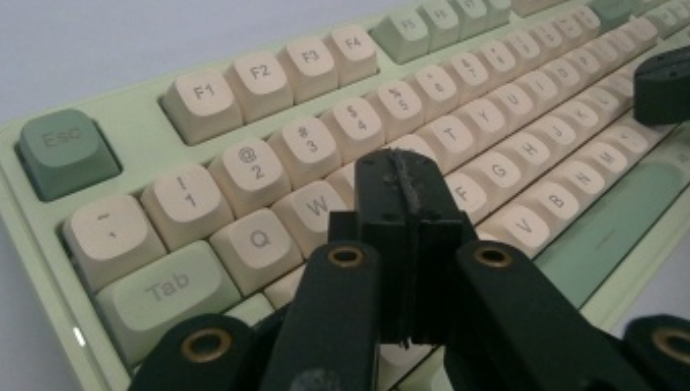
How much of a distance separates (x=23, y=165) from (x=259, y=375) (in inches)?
3.58

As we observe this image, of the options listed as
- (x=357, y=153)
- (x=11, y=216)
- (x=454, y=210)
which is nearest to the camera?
(x=454, y=210)

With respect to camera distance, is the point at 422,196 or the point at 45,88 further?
the point at 45,88

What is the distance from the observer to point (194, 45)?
0.625ft

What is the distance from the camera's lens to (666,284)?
0.18 meters

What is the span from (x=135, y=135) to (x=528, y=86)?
0.14 meters

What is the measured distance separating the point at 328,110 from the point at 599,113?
118mm

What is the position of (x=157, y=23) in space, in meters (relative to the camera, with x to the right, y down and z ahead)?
(-0.083, -0.076, 0.193)

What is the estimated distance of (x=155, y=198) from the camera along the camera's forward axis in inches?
4.22

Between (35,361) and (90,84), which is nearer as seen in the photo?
(35,361)

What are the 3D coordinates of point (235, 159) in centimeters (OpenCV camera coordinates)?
(-2.9, -1.0, 11.8)

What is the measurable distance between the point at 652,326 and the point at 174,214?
0.314 feet

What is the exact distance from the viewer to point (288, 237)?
0.375ft

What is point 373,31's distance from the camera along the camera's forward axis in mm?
171

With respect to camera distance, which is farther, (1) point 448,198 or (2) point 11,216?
(2) point 11,216

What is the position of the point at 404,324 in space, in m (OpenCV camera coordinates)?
(0.011, 0.023, 0.081)

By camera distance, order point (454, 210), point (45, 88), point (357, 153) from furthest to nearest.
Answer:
point (45, 88) > point (357, 153) > point (454, 210)

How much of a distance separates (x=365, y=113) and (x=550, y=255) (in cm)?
7.3

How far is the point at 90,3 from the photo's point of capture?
191 millimetres

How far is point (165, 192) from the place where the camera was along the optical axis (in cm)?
10.8

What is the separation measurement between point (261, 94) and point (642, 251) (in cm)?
13.7

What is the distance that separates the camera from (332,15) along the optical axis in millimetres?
226

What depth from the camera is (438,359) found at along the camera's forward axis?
9.9 cm
